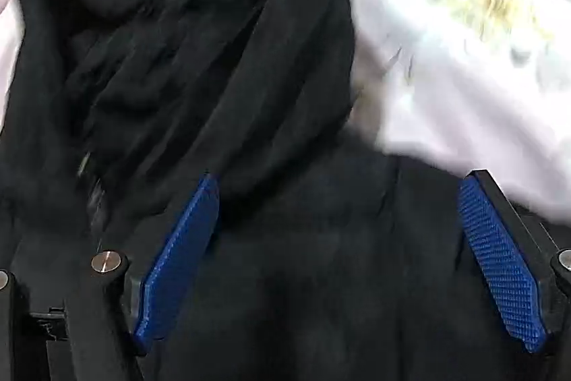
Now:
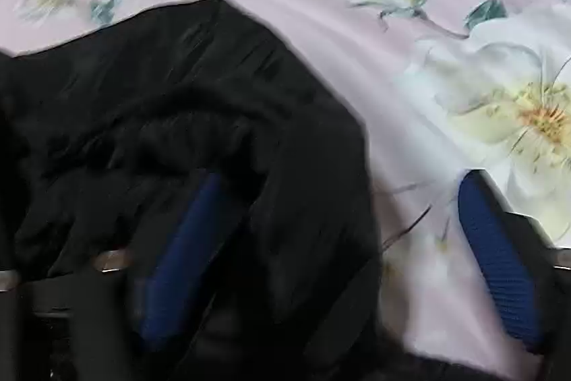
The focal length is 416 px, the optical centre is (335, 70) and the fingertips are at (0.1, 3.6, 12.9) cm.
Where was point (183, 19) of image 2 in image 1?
out of view
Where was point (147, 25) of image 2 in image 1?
out of view
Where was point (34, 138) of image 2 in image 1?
[98, 10]
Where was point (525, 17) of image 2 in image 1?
out of view
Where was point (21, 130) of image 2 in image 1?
[87, 2]
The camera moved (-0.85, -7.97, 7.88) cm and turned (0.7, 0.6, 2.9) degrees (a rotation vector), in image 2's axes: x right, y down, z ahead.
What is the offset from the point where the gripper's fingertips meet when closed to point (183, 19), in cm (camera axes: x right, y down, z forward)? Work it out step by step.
Same point in image 1: out of view, so can't triangulate
Depth ≈ 27.3 cm
Right of the camera ≈ -10.5 cm
Down from the camera ≈ -3.6 cm
From the fingertips = (right, down, depth) - fingertips = (-10.5, -3.6, 27.3) - (0.1, 3.6, 12.9) = (-10.6, -7.2, 14.4) cm
Between the fingers? no
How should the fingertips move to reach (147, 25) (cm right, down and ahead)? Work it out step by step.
Same point in image 1: out of view, so can't triangulate
Depth ≈ 27.5 cm
Right of the camera ≈ -13.4 cm
Down from the camera ≈ -3.3 cm
From the fingertips = (right, down, depth) - fingertips = (-13.4, -3.3, 27.5) - (0.1, 3.6, 12.9) = (-13.5, -6.9, 14.6) cm
Between the fingers? no
